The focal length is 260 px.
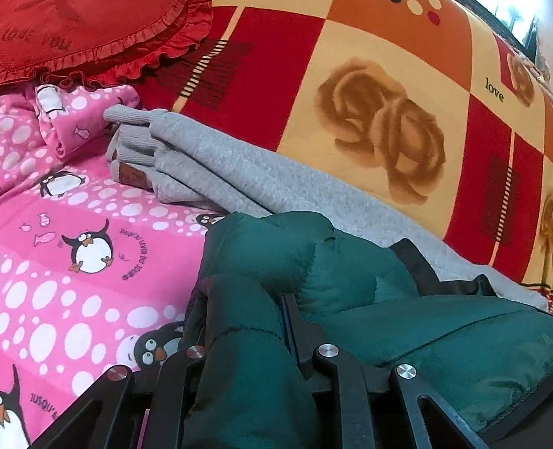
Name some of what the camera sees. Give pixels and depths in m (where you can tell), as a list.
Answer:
- red heart-shaped cushion [80,27]
- pink penguin-print cover [30,262]
- rose-patterned blanket [387,94]: 0.302 m

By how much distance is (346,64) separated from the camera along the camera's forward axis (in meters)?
0.297

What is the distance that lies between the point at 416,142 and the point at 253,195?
9.69 inches

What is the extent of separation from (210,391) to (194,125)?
9.01 inches

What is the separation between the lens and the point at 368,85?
0.300 meters

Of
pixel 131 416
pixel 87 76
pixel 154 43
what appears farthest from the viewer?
pixel 154 43

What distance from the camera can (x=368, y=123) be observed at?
305mm

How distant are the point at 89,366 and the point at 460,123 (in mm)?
500

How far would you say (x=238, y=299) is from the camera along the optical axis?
0.097 m

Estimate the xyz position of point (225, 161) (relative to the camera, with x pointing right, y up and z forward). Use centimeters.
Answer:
(-4.4, 5.6, 22.3)

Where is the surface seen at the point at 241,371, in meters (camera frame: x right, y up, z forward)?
(-0.010, -0.042, 0.064)

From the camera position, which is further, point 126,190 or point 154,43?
point 154,43

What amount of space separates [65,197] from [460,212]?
19.86 inches

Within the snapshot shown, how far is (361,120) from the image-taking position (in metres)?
0.305

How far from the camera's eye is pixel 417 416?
47mm

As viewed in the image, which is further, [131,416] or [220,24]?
[220,24]

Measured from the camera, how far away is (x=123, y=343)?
10.6 cm

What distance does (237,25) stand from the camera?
30.5cm
